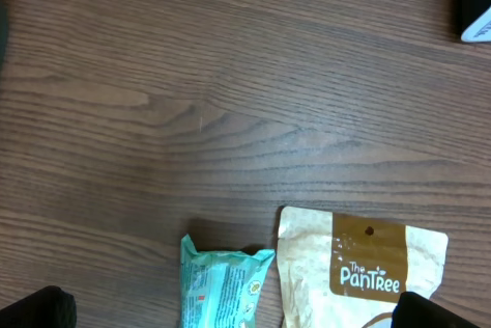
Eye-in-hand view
Which side of the image should the PanTree pouch at [355, 260] move toward to become horizontally centred?
a. left
b. right
=> a
left or right: which way does the green packet at [222, 275] go to reach the PanTree pouch at [355, 260]?
a. left
b. right
=> b
